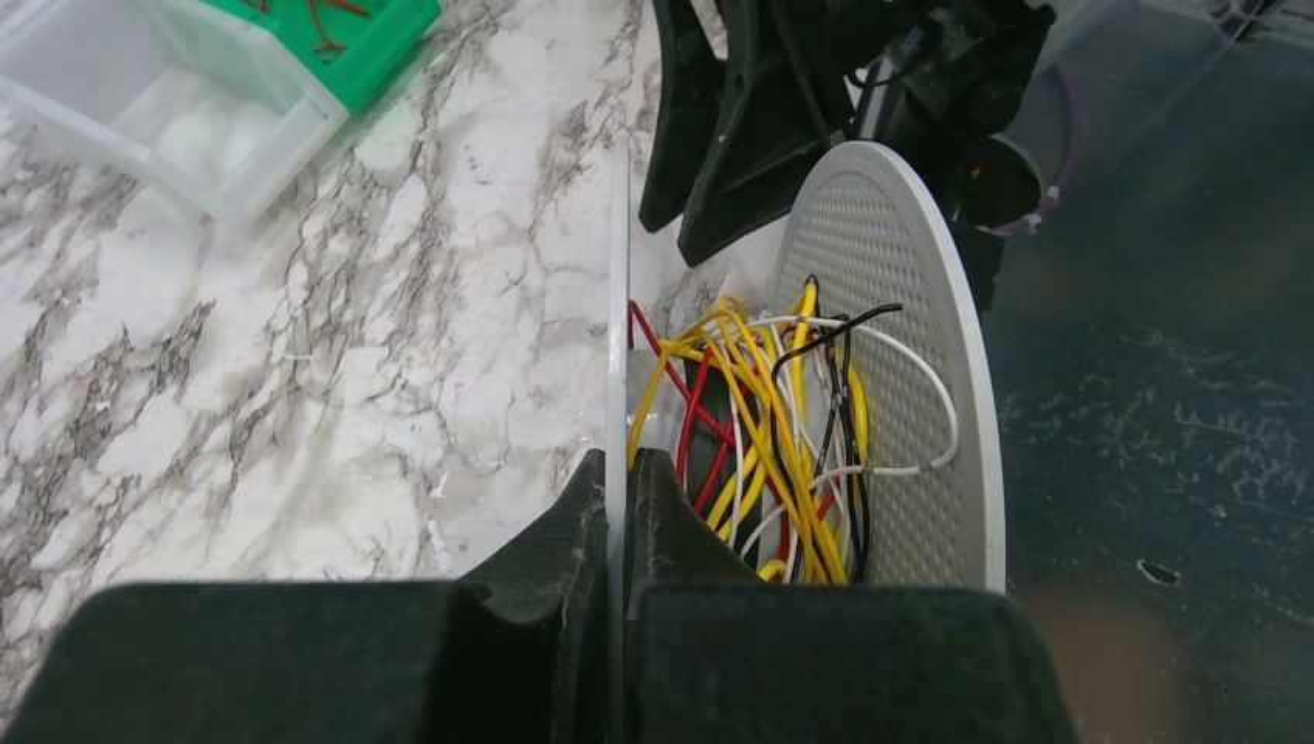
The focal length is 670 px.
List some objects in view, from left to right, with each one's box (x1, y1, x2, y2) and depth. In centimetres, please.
- clear plastic container: [0, 0, 349, 229]; 51.1 cm
- green plastic container: [201, 0, 442, 112]; 48.5 cm
- black wire: [840, 335, 872, 580]; 16.0 cm

